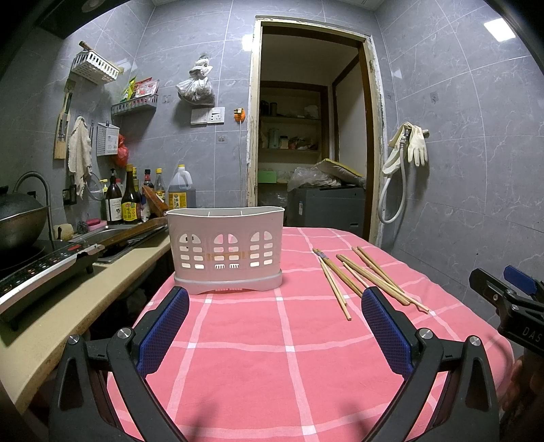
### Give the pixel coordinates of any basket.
(x=225, y=251)

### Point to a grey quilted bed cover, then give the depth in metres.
No grey quilted bed cover in this image.

